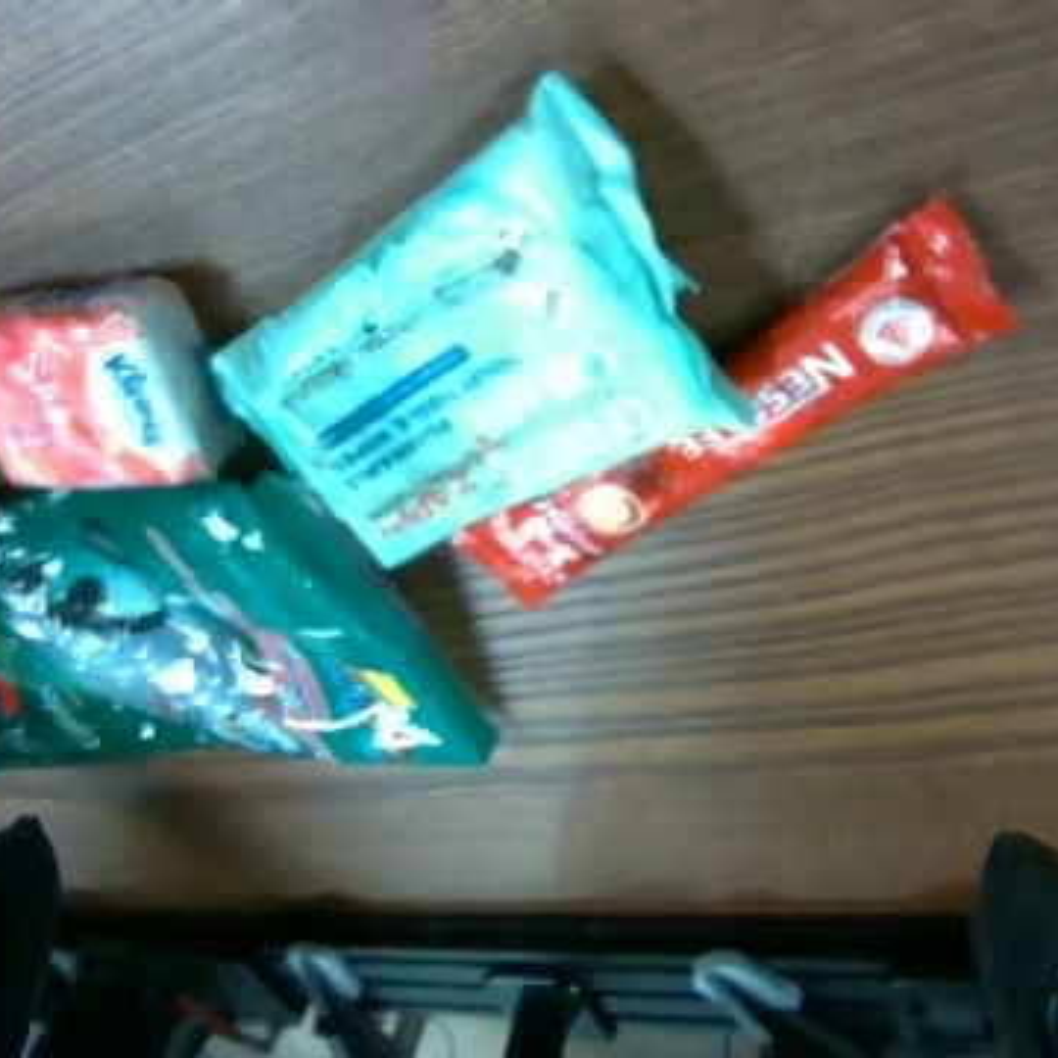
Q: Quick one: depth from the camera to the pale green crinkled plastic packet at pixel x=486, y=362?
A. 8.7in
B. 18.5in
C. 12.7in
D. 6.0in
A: A
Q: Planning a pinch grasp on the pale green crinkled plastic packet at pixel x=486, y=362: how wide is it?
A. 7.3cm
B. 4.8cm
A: A
